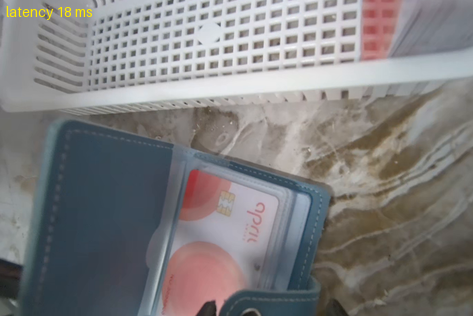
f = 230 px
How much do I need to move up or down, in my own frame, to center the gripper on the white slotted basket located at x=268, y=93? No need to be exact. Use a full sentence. In the wrist camera image, the vertical offset of the white slotted basket located at x=268, y=93 from the gripper's pointing line is 8 centimeters up.
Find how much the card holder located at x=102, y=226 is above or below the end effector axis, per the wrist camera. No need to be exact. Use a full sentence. The gripper's vertical error to the card holder located at x=102, y=226, expressed in its own frame, is 3 centimeters up.
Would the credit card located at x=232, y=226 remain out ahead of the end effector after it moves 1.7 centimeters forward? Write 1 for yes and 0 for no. 1
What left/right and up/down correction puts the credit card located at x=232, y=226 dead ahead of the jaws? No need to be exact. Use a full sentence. The horizontal and vertical correction to target the credit card located at x=232, y=226 is 2 centimeters to the left and 1 centimeter up.
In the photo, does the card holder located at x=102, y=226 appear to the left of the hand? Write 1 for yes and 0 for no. 1
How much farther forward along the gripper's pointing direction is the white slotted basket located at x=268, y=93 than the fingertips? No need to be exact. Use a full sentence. The white slotted basket located at x=268, y=93 lies ahead of the gripper tips, along the gripper axis, by 3 centimeters.
